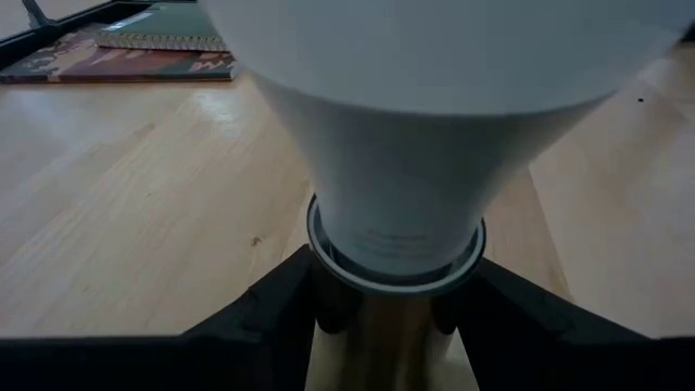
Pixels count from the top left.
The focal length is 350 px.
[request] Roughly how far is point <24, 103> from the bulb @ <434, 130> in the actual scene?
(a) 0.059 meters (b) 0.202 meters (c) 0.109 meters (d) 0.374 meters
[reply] (d) 0.374 meters
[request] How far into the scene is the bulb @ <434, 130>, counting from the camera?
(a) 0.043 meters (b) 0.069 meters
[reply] (a) 0.043 meters
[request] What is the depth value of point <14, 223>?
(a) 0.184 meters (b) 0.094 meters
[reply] (a) 0.184 meters
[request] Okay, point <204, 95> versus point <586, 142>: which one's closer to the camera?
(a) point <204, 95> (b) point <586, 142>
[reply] (b) point <586, 142>
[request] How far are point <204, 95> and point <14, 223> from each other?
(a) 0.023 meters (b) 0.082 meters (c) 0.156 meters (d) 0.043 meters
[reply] (c) 0.156 meters
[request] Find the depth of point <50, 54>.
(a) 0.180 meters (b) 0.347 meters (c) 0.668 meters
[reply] (b) 0.347 meters
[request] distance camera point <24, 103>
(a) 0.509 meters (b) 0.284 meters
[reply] (b) 0.284 meters
